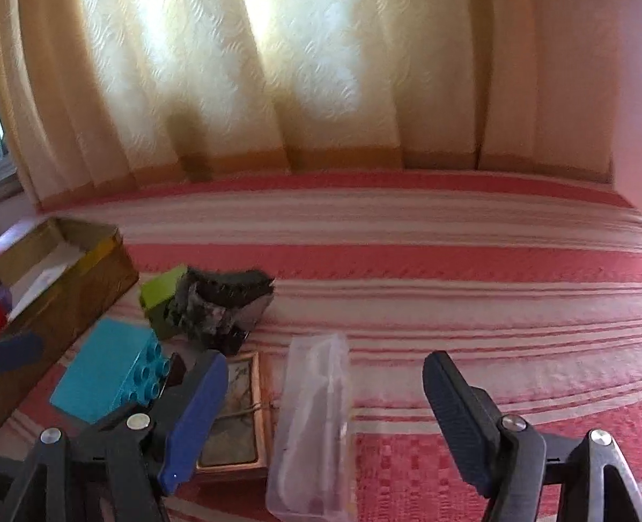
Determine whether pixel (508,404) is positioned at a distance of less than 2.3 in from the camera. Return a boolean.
False

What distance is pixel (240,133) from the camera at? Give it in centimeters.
40.7 cm

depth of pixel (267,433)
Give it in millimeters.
135 mm

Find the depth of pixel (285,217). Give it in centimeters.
34.1 cm

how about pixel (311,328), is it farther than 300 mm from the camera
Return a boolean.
False

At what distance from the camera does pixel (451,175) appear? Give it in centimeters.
40.0 cm

